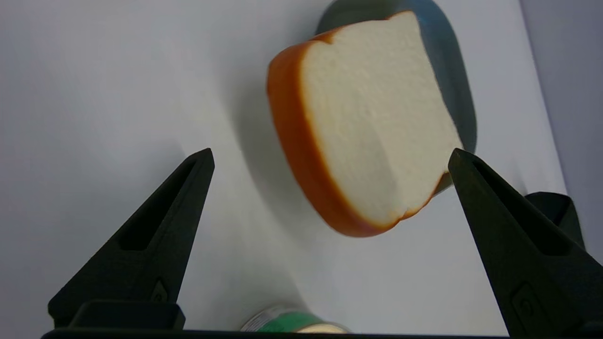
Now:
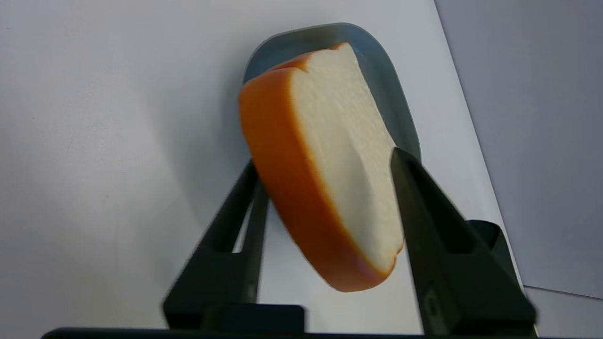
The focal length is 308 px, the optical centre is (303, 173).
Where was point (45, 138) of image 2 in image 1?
[206, 80]
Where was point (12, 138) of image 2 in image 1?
[186, 77]
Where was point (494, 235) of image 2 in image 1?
[563, 207]
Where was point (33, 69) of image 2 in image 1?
[199, 25]
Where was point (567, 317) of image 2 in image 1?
out of view
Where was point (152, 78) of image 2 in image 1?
[275, 38]
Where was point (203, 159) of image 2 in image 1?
hidden
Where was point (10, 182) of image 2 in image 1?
[185, 111]
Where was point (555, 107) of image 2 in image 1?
out of view
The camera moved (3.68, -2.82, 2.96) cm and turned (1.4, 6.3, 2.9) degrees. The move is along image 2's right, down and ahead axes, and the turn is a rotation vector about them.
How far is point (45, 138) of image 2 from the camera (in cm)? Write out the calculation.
Same point in image 1: (206, 80)
Lens distortion: small
Without the rotation = (206, 80) rotated by (-1.4, -6.3, -2.9) degrees = (163, 90)
Shift in x = 163 − 45 = 118 px
Pixels from centre = 163 − 303 = -140 px
Depth = (focal length × move right − pixels from centre × move ahead) / shift = (308 × 3.68 − (-140) × 2.96) / 118 = (1133.44 − (-414.4)) / 118 = 1547.84 / 118 = 13.1 cm
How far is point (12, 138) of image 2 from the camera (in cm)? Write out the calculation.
Same point in image 1: (186, 77)
Lens distortion: small
Without the rotation = (186, 77) rotated by (-1.4, -6.3, -2.9) degrees = (142, 88)
Shift in x = 142 − 12 = 130 px
Pixels from centre = 142 − 303 = -161 px
Depth = (focal length × move right − pixels from centre × move ahead) / shift = (308 × 3.68 − (-161) × 2.96) / 130 = (1133.44 − (-476.56)) / 130 = 1610 / 130 = 12.4 cm
